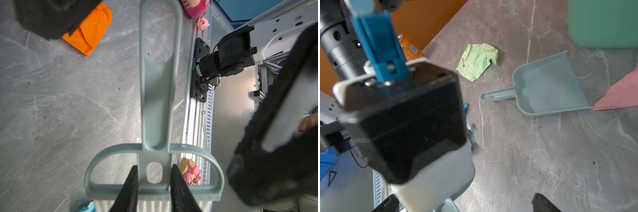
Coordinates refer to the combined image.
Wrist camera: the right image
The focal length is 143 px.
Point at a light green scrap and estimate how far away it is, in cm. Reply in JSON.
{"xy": [477, 61], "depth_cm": 40.6}
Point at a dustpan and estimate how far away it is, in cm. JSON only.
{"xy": [550, 85], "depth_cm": 29.1}
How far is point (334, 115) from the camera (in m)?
0.35
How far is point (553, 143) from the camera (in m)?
0.25
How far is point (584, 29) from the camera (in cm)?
25.2
